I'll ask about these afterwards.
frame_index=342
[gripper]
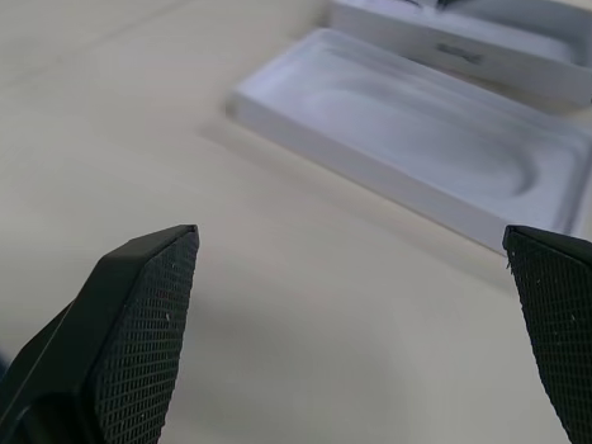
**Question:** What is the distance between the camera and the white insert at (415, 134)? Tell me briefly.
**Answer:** The white insert at (415, 134) is at a depth of 10.3in.

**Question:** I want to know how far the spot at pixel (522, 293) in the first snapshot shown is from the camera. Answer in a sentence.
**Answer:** The camera sees the spot at pixel (522, 293) in the first snapshot shown at a depth of 3.7in.

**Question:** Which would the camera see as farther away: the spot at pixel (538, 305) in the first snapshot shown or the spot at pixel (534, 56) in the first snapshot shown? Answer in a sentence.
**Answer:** Of the spot at pixel (538, 305) in the first snapshot shown and the spot at pixel (534, 56) in the first snapshot shown, the more distant from the viewpoint is the spot at pixel (534, 56) in the first snapshot shown.

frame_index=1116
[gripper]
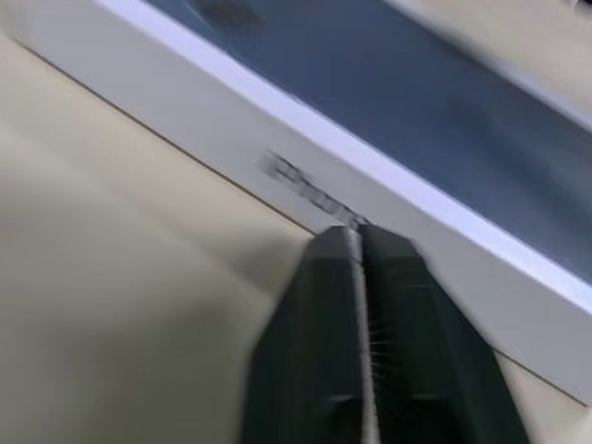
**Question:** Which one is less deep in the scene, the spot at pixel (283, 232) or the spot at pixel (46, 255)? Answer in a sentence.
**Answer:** Depth-wise, of the spot at pixel (283, 232) and the spot at pixel (46, 255), the nearer is the spot at pixel (46, 255).

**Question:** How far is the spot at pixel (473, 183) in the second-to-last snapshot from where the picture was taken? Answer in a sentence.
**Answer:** The spot at pixel (473, 183) in the second-to-last snapshot lies at roughly 9.5in from the camera.

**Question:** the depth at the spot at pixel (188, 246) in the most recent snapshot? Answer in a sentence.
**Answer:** The spot at pixel (188, 246) in the most recent snapshot sits 4.3in from the camera.

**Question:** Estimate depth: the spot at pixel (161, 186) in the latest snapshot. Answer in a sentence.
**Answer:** The distance from the camera to the spot at pixel (161, 186) in the latest snapshot comes out to 4.5in.

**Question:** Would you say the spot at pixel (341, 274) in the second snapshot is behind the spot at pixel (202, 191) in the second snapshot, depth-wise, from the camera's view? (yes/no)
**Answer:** no

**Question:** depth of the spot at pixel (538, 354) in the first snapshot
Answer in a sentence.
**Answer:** From the lens, the spot at pixel (538, 354) in the first snapshot is about 3.4in away.

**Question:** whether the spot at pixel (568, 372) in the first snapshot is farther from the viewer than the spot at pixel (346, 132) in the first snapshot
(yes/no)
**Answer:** no

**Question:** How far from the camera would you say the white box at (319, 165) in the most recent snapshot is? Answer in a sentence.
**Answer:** By my estimate, the white box at (319, 165) in the most recent snapshot is 4.2in from the camera.

